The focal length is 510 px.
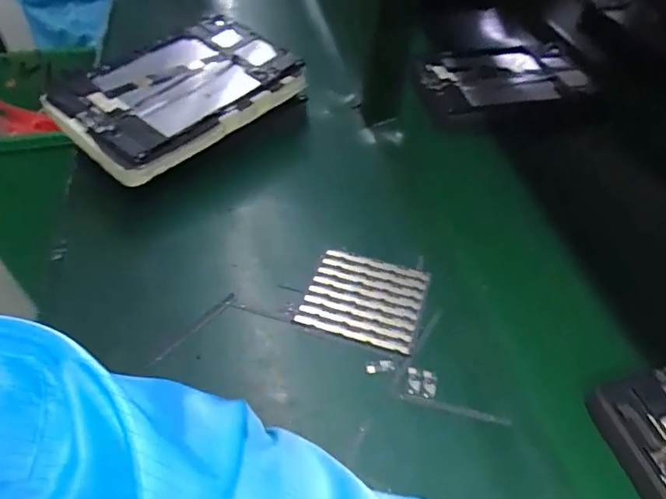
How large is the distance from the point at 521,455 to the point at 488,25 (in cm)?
117.4

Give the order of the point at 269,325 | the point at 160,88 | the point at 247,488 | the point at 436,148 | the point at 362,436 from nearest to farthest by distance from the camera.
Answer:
the point at 247,488
the point at 362,436
the point at 269,325
the point at 160,88
the point at 436,148

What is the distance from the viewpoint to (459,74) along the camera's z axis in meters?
0.732

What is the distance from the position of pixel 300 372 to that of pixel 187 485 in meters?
0.205

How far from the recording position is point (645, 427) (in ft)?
1.232

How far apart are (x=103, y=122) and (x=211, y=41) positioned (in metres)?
0.224

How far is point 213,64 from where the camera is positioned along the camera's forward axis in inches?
25.02

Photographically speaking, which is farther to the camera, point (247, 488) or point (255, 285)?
point (255, 285)

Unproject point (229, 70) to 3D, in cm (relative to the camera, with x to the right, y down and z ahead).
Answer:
(-12.8, -22.1, 62.8)

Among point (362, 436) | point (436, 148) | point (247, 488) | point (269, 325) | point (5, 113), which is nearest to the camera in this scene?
point (247, 488)

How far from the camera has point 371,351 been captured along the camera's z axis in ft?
1.418

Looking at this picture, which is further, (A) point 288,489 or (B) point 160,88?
(B) point 160,88

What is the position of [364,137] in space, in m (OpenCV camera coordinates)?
(0.040, -0.143, 0.655)

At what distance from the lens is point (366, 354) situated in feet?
1.413

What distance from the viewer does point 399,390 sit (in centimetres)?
40.9

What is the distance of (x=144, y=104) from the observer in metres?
0.593

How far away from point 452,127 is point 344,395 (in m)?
0.430

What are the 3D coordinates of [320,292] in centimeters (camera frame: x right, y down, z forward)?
(-1.1, 4.0, 47.3)

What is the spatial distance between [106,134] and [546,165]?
0.694 metres

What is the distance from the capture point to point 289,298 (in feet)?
1.547

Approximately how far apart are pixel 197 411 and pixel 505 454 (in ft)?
0.756

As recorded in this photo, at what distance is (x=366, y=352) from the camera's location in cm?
43.2

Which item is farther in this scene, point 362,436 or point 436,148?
point 436,148
